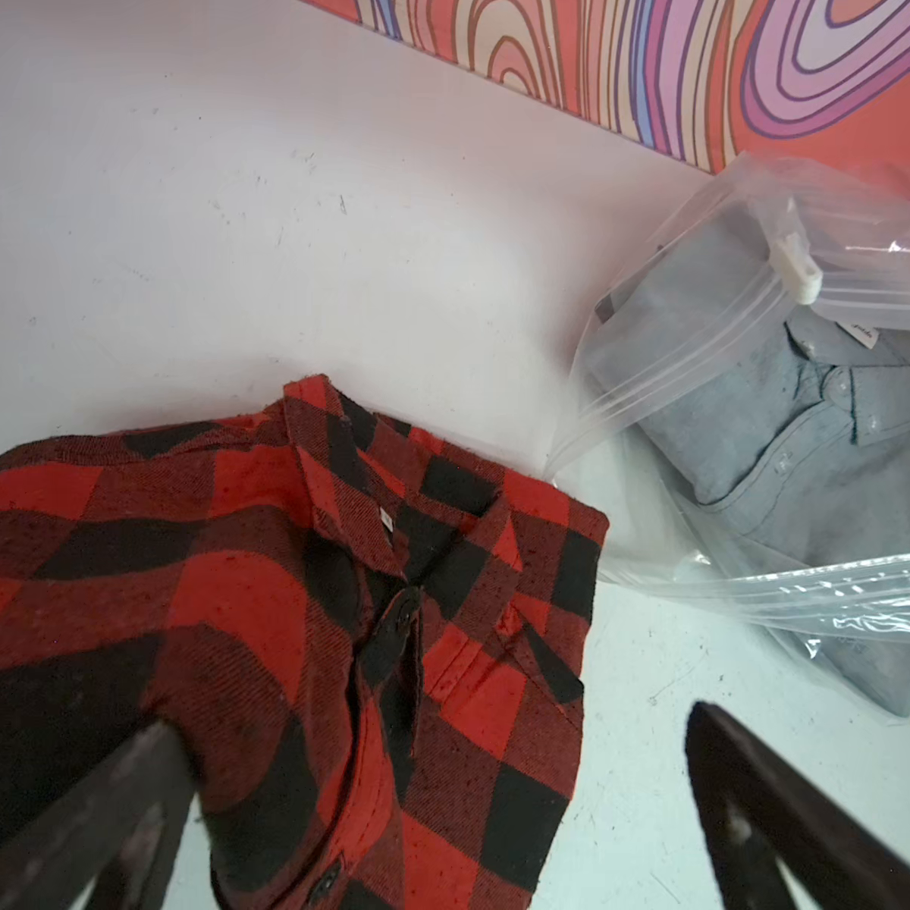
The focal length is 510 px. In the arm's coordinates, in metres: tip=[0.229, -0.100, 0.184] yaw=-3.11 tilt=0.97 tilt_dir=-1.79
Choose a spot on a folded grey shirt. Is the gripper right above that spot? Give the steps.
Folded grey shirt: pixel (795, 442)
Going straight down, the gripper lands at: (318, 722)
Error right in the image ≈ 0.275 m
Error up in the image ≈ 0.146 m
Image right, in the arm's axes = (cos(yaw), sin(yaw)) = (cos(-3.11), sin(-3.11)) = (-1.000, -0.032)
Image up, in the arm's axes = (-sin(yaw), cos(yaw)) = (0.032, -1.000)
Move = error right × image right + error up × image up = 0.275 × (-1.000, -0.032) + 0.146 × (0.032, -1.000) = (-0.270, -0.155) m
Target = tip + move = (0.229, -0.100) + (-0.270, -0.155) = (-0.041, -0.255) m
Length of the move = √((-0.270)² + (-0.155)²) = 0.311 m
Lined up (within 0.02 m)? 0.311 ≥ 0.02, so no
